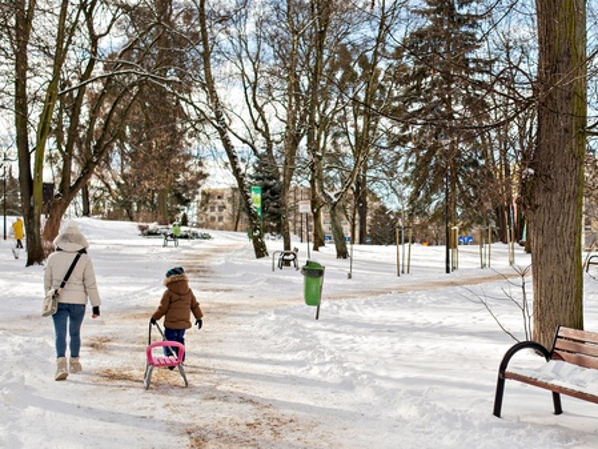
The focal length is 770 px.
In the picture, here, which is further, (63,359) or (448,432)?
(63,359)

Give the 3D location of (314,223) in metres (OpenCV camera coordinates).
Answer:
(0.86, -0.06, 39.55)

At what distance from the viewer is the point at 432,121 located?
7934mm

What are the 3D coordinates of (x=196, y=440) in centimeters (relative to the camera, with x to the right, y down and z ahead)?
(-78, 168, 612)

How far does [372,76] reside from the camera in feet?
94.5

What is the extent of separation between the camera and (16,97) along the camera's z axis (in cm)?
2206

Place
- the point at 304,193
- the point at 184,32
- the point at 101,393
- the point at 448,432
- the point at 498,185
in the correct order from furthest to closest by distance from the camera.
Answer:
the point at 304,193 > the point at 184,32 > the point at 498,185 > the point at 101,393 > the point at 448,432

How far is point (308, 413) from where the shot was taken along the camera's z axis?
22.7 ft

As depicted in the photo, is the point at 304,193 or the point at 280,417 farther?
the point at 304,193

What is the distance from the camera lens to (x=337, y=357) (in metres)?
9.62

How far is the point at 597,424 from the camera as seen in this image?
6.11m

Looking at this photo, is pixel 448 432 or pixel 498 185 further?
pixel 498 185

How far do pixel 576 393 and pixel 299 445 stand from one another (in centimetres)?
216

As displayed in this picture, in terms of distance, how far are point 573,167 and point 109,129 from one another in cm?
2704

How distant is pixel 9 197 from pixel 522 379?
82.4m

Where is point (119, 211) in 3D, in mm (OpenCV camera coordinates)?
(-16302, -1178, 74219)

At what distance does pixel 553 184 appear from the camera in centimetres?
793

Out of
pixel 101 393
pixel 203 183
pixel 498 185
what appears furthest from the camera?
pixel 203 183

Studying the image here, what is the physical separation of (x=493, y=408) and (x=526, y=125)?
19.8 feet

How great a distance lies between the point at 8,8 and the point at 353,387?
209 inches

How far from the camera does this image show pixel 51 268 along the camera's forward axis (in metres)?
8.75

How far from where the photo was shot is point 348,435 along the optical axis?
6.20 meters

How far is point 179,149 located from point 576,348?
4161cm
